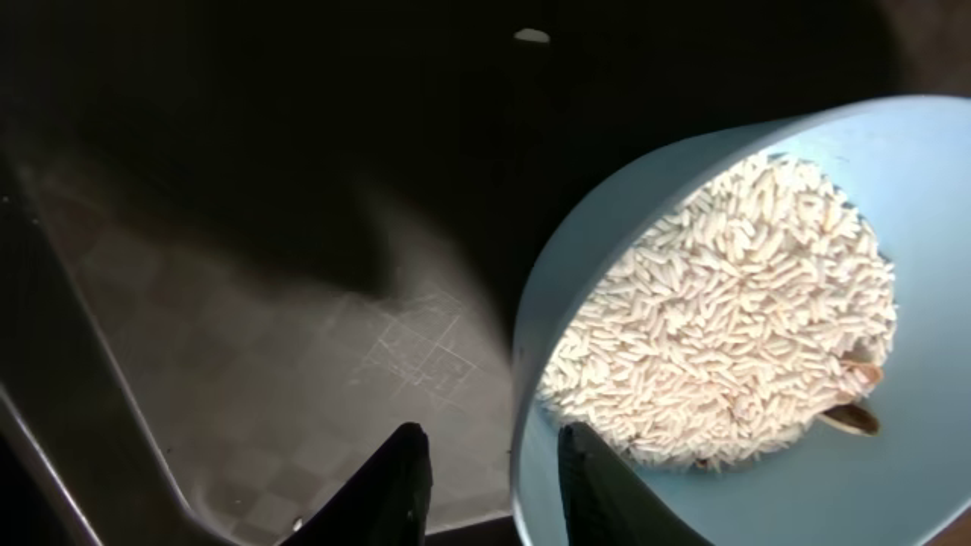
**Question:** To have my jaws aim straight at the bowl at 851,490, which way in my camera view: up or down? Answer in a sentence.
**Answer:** Move down in the image.

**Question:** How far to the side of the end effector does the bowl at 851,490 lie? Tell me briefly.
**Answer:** From here, 9.5 cm to the right.

